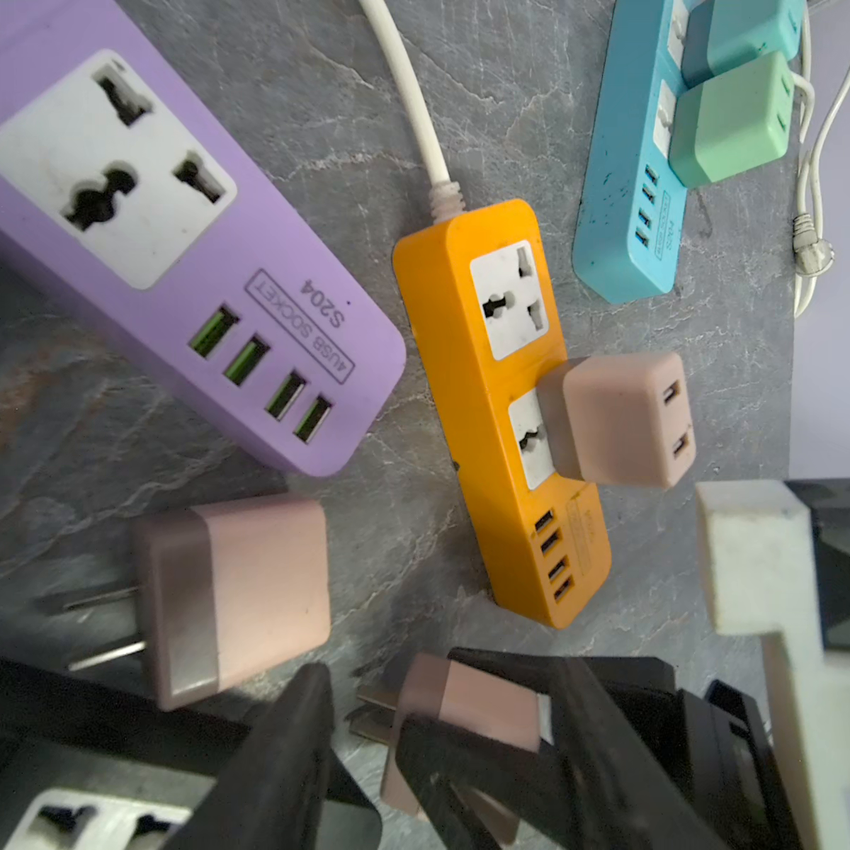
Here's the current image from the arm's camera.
which direction does the purple strip near (98, 206) have to move sideways to be centered in the pic?
right

Is the purple strip near (98, 206) farther from the camera than the orange socket strip near (501, 411)? Answer farther if so, closer if not.
closer

Would a robot that picked up the loose pink plug near (229, 596) and carried it to the orange socket strip near (501, 411) need to move it farther from the camera or closer to the camera?
farther

